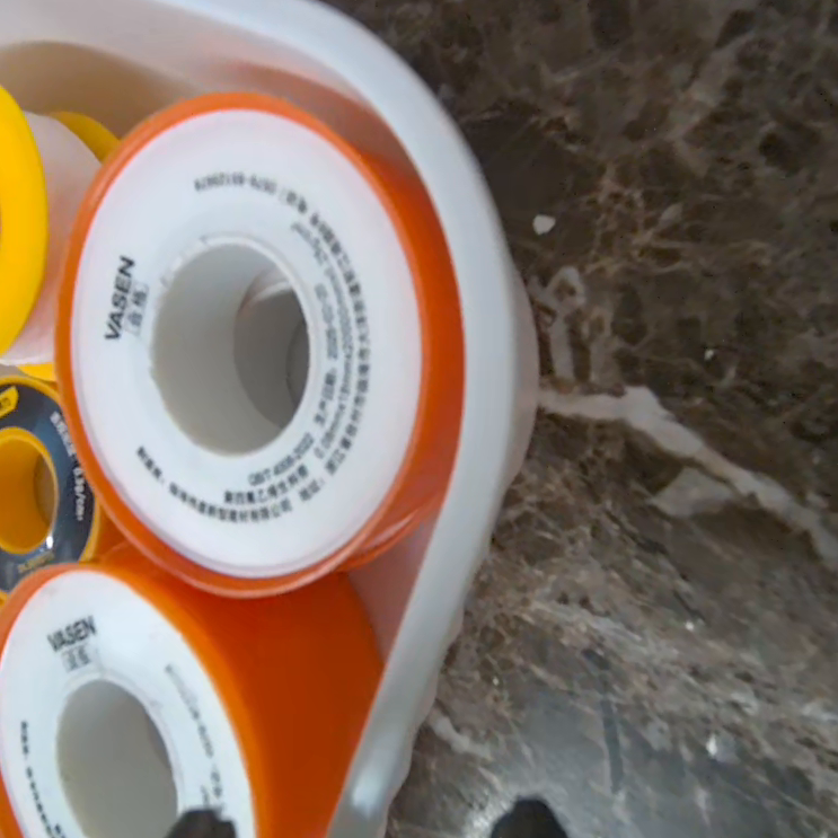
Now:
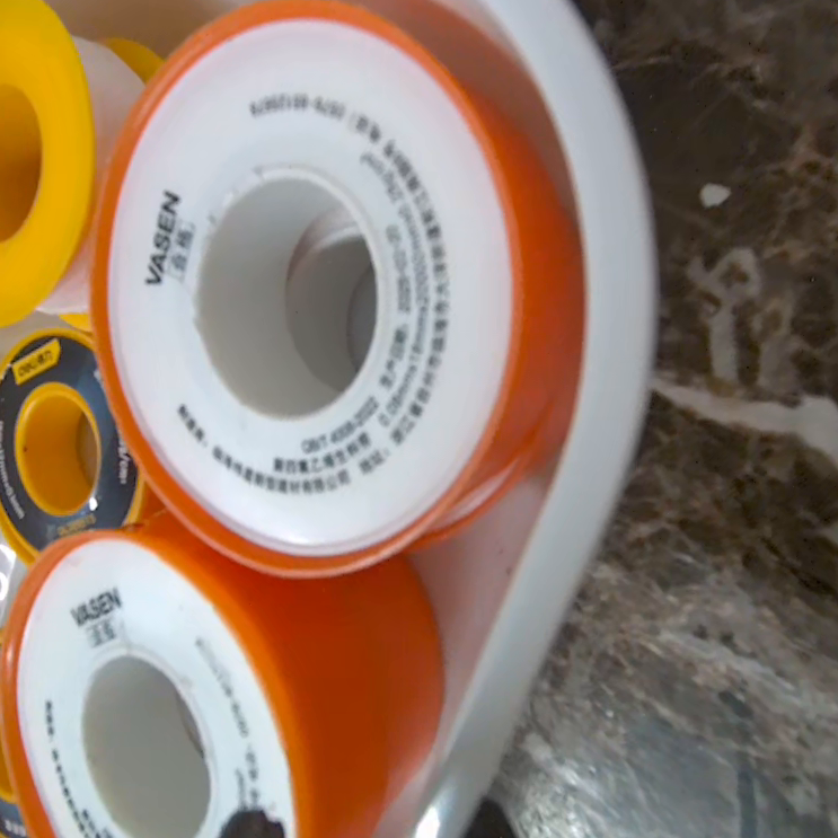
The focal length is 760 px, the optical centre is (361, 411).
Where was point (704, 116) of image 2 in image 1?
[530, 159]
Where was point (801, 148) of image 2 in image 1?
[606, 181]
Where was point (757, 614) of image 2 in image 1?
[606, 577]
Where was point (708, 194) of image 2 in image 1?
[539, 224]
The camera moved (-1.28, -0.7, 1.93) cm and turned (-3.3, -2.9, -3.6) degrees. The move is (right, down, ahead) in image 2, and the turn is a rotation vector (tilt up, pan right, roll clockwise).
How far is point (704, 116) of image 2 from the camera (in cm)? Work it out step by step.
In image 1: (530, 159)
Lens distortion: small, but non-square pixels can throw off triangulation
Depth by eye ≈ 12.6 cm
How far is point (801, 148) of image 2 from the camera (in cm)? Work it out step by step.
In image 1: (606, 181)
Lens distortion: small, but non-square pixels can throw off triangulation
Depth by eye ≈ 12.0 cm
